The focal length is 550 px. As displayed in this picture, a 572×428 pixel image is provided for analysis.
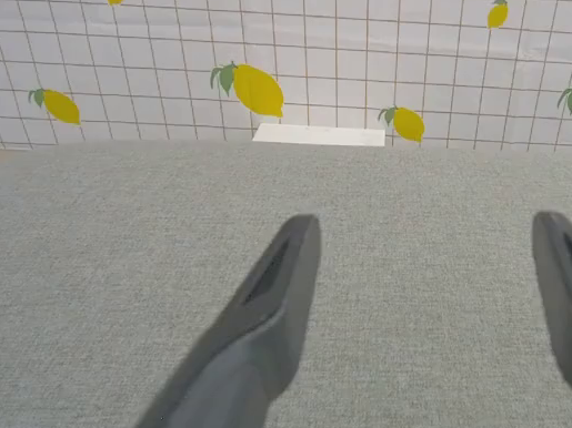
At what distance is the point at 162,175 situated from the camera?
40.5cm

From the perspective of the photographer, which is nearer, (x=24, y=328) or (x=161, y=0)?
(x=24, y=328)

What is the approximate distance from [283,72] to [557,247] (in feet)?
2.831

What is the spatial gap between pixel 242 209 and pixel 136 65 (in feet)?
2.253

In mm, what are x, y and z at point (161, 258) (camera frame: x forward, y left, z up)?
(317, 66, -24)

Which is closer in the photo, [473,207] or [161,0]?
[473,207]

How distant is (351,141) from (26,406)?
74.5cm

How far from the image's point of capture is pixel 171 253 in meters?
0.321

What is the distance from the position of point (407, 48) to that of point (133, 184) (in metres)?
0.600

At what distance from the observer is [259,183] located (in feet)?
1.248

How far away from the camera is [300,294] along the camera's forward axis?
9.3 centimetres

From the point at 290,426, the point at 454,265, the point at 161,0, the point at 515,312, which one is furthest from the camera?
the point at 161,0

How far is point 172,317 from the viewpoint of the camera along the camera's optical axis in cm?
27.8

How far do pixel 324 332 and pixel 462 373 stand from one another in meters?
0.066

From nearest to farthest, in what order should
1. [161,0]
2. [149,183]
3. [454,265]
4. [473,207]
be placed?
[454,265], [473,207], [149,183], [161,0]

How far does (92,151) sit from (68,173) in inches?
1.43

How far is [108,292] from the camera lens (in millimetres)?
300

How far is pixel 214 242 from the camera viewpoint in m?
0.325

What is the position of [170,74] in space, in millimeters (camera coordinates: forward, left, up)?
(955, 189, 235)

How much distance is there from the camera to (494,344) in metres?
0.235

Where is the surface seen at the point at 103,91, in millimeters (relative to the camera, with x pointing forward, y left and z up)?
(994, 303, 211)

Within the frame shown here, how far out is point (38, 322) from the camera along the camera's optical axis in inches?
11.31

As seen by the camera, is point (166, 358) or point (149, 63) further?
point (149, 63)
